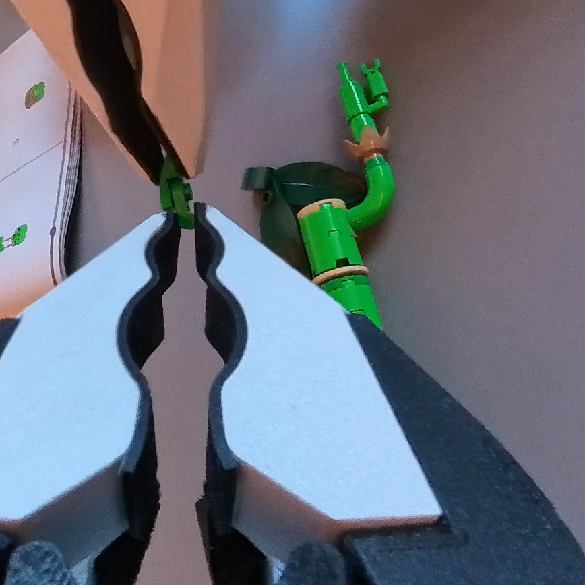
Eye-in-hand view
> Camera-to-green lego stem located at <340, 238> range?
around 0.174 m
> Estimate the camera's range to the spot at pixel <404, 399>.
around 0.085 m
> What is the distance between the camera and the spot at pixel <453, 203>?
around 0.173 m
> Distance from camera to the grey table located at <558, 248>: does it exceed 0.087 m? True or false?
true
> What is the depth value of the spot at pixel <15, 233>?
around 0.268 m
